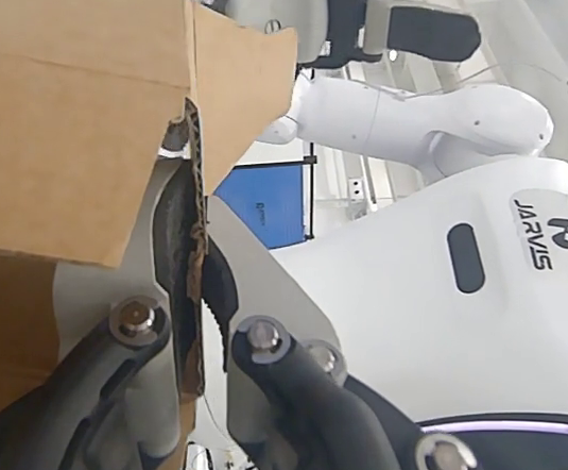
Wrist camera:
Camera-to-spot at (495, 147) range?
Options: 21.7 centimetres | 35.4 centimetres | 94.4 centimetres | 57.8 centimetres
57.8 centimetres
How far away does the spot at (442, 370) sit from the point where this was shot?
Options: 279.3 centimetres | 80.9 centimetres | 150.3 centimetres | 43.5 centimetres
43.5 centimetres
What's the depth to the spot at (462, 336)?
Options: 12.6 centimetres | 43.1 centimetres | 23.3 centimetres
43.1 centimetres
